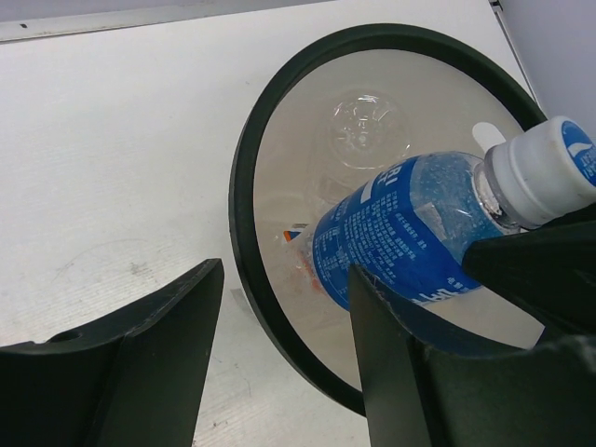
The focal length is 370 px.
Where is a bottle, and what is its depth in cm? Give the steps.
Location: (411, 223)
Edge pixels: (327, 293), (585, 134)
Size in pixels = √((585 - 327)² + (293 - 134)²) = 303 px
True size ≈ 12.0 cm
Distance from the camera = focal length · true size / size in pixels = 370 · 12.0 / 303 = 14.7 cm
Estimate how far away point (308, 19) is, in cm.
47.2
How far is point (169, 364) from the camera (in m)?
0.090
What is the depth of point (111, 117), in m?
0.377
